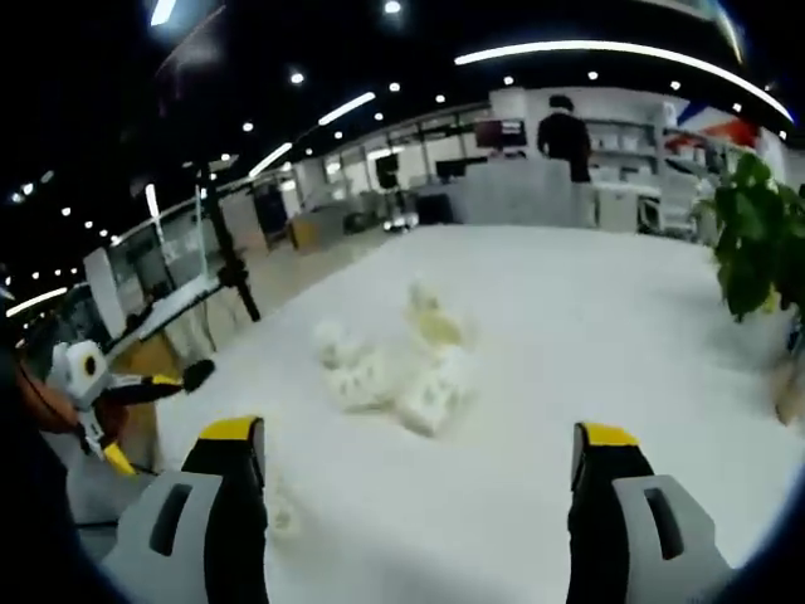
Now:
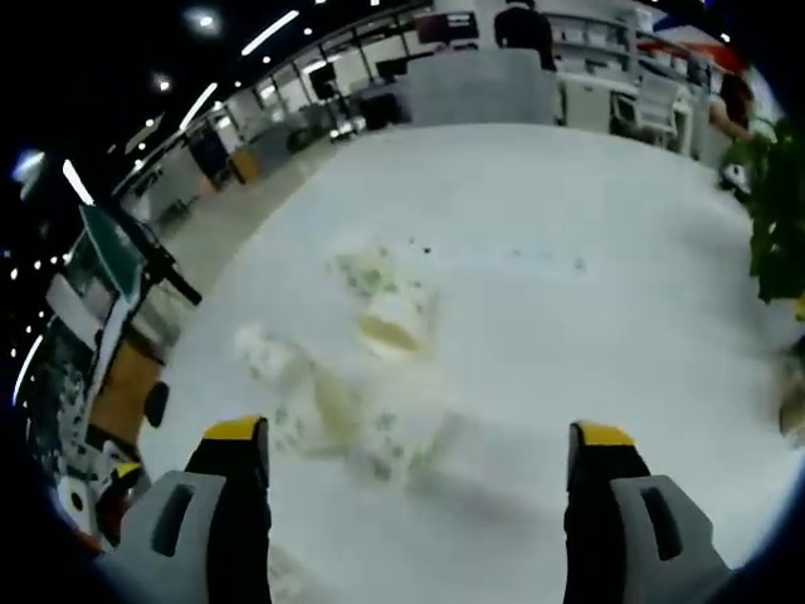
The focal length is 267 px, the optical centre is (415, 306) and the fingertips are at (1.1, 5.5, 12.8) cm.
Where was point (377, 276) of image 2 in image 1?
[434, 304]
